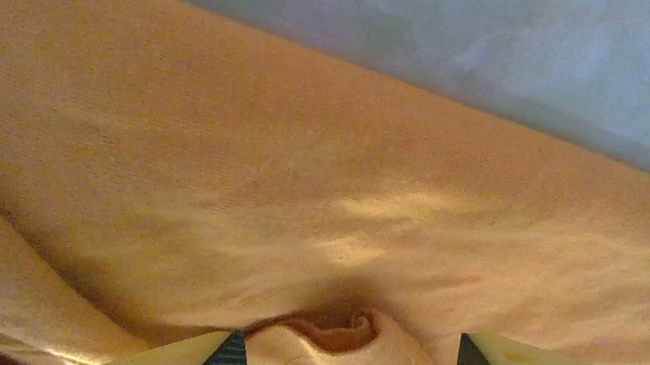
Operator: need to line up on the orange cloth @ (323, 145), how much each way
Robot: 0.2 inches left, 1.4 inches up
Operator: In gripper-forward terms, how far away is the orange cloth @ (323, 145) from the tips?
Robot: 0.6 inches
